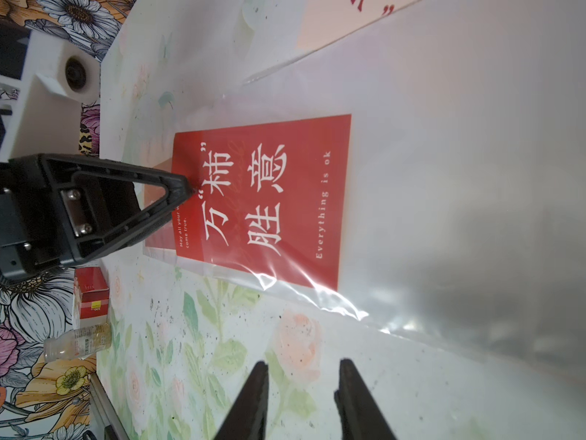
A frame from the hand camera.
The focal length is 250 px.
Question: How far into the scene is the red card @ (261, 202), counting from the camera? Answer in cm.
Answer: 17.7 centimeters.

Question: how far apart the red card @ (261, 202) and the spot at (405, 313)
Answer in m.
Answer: 0.112 meters.

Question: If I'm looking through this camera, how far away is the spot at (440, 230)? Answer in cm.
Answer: 11.3 centimeters.

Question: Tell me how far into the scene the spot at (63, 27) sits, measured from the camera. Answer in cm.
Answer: 51.9 centimeters.

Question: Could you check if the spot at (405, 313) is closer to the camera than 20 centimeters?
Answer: Yes.

